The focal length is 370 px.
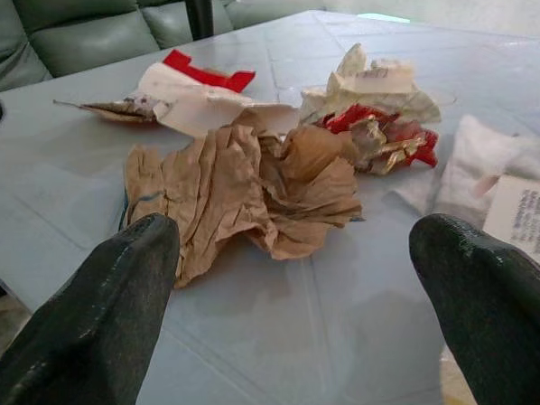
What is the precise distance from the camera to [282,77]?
440 millimetres

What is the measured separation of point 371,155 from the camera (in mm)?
239

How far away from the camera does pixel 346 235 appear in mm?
205

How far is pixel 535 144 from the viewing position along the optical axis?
0.273 metres

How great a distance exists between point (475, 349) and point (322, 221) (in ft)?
0.360

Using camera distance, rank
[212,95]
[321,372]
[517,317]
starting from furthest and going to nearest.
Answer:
[212,95], [321,372], [517,317]

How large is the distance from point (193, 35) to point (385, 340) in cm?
92.1

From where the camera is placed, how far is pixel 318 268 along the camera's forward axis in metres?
0.186

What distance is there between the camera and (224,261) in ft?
0.621

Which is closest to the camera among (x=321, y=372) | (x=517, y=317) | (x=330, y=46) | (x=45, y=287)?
(x=517, y=317)

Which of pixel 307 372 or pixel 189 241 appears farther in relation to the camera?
pixel 189 241

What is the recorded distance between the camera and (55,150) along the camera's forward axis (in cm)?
29.5

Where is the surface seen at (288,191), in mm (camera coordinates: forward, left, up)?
(212, -11, 6)

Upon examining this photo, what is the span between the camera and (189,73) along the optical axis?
15.65 inches

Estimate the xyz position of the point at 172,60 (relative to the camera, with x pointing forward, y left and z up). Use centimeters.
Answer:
(41.1, 11.0, 16.0)

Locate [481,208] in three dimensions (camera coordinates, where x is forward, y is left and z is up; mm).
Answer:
(207, -120, -3)

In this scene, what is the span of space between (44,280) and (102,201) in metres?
0.066

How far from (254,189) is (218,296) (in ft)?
0.204

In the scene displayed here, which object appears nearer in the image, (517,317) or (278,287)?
(517,317)

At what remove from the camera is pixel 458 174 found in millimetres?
239

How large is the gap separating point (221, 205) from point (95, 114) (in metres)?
0.228

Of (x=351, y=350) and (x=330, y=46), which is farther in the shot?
(x=330, y=46)

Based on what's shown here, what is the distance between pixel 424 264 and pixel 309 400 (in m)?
0.074
